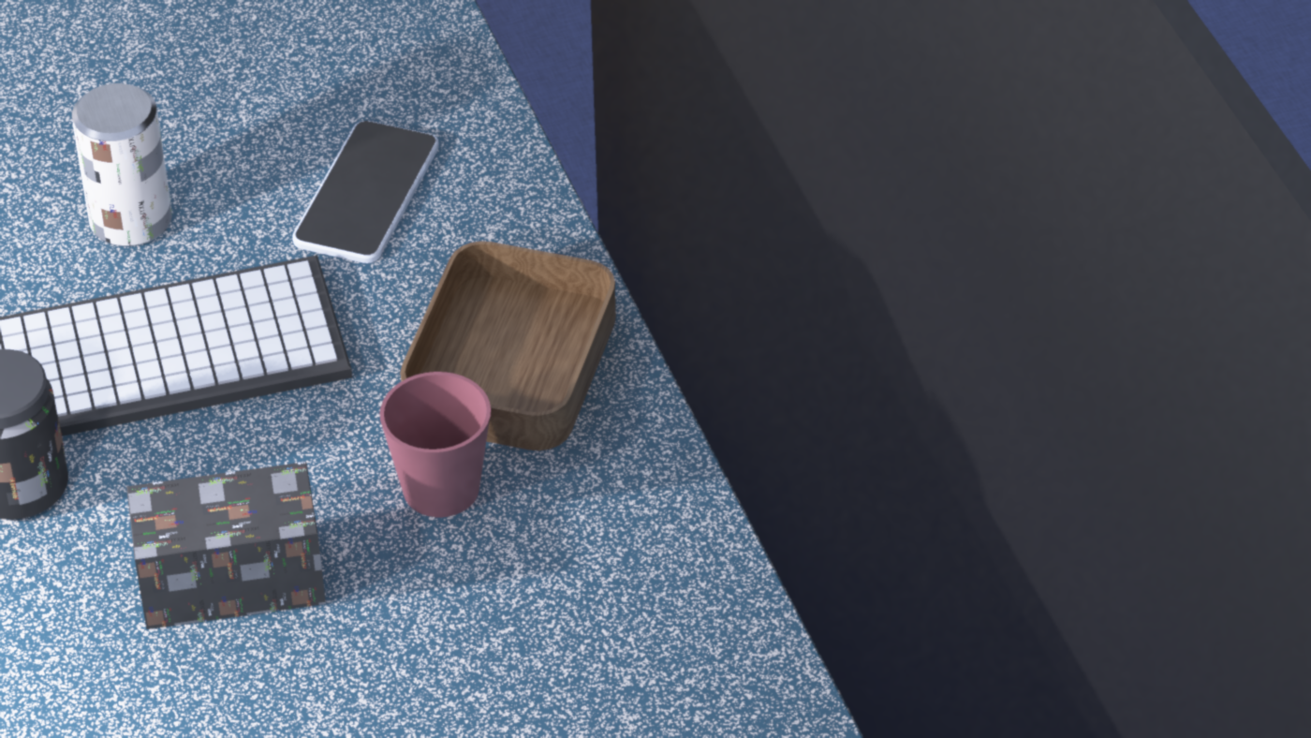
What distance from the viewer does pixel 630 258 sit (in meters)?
3.849

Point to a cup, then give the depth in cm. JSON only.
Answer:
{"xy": [437, 440], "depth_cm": 288.4}

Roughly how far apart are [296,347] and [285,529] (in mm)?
250

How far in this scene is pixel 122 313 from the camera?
2995 millimetres

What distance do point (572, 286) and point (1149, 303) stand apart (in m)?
0.624

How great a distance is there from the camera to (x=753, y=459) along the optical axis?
3.600 m

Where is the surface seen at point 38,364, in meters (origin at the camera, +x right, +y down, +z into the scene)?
(-0.452, -0.003, 2.818)

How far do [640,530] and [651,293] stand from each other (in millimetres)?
977

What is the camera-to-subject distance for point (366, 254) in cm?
304.5

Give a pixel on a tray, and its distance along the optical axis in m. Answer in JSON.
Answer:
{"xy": [519, 336], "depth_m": 2.986}

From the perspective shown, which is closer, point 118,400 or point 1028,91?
point 1028,91

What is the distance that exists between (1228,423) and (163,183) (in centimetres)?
97.7

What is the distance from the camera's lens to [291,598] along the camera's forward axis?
279.2cm

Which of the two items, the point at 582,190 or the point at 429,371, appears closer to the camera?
the point at 429,371

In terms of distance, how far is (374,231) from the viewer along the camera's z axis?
3.063m

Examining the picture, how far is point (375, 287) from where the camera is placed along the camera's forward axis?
303.1cm

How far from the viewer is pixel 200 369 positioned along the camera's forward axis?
2.950m

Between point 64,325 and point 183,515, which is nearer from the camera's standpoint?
point 183,515

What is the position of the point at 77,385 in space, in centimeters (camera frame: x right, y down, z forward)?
(-44.2, 1.3, 293.7)
